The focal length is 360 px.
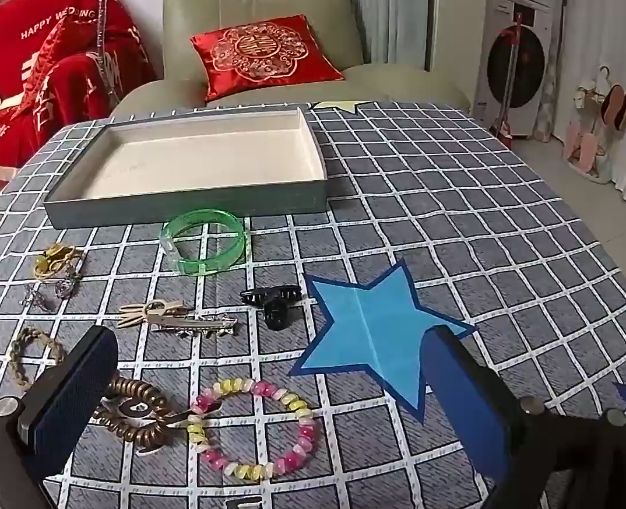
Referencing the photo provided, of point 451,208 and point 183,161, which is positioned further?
point 183,161

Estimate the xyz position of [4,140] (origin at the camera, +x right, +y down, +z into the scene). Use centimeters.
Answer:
(-98.7, -35.4, 79.4)

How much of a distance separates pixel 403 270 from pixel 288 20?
1.153 meters

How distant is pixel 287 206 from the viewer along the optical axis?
13.07 inches

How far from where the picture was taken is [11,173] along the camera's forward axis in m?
0.834

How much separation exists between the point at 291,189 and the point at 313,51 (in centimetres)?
92.1

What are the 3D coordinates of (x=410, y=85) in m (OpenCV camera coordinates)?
(0.289, -0.466, 0.910)

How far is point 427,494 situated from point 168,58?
1.432 meters

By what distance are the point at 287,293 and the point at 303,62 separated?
94.6cm

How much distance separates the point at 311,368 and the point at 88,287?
0.632 feet

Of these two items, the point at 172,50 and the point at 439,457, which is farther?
the point at 172,50

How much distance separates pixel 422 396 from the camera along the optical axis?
20.6cm

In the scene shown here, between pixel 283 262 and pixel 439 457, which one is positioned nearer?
pixel 439 457

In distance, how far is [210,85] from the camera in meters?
0.960

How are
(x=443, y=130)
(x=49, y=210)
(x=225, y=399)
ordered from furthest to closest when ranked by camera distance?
(x=443, y=130) > (x=49, y=210) > (x=225, y=399)

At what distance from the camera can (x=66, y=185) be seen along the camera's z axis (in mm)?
330

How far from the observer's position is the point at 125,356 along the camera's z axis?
0.214 metres

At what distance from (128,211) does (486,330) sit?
0.328 metres

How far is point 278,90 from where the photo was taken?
0.916m

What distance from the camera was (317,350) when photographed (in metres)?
0.231

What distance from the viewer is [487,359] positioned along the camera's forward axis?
0.735 feet

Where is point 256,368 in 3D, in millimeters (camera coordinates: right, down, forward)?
(-35, 72, 218)

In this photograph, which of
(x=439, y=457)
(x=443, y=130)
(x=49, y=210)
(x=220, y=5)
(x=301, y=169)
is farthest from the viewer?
(x=220, y=5)
